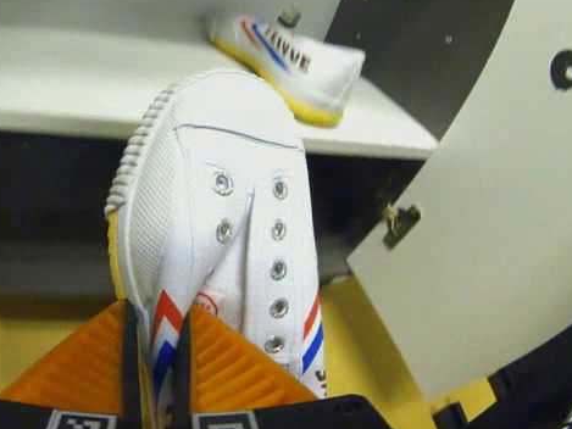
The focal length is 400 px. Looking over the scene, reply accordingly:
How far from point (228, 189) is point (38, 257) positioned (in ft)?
0.812

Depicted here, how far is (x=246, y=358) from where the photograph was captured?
0.117 meters

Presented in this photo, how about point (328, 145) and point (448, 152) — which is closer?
point (328, 145)

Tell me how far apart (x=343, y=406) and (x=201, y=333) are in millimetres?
62

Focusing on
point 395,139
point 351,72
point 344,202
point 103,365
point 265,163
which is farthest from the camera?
point 344,202

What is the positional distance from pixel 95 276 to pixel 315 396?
11.09 inches

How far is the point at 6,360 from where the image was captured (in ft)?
1.050

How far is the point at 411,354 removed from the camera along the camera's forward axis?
1.245ft

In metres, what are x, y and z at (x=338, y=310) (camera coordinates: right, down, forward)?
(0.088, 0.167, 0.590)

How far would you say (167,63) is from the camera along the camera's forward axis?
304 millimetres

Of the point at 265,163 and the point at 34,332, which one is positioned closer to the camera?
the point at 265,163

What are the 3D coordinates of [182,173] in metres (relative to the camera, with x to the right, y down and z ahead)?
(-0.041, -0.018, 0.149)

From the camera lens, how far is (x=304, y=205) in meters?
0.188

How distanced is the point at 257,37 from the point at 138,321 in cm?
28.3

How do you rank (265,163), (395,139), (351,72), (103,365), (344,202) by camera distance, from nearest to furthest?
(103,365) < (265,163) < (351,72) < (395,139) < (344,202)

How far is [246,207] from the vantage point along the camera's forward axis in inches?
6.68

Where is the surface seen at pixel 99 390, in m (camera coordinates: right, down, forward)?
(-0.043, 0.055, 0.085)

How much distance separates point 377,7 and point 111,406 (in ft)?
1.896

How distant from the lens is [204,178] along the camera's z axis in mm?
155

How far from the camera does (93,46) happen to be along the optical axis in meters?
0.281

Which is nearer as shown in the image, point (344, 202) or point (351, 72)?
point (351, 72)

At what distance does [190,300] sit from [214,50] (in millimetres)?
323

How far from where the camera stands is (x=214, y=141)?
160 millimetres
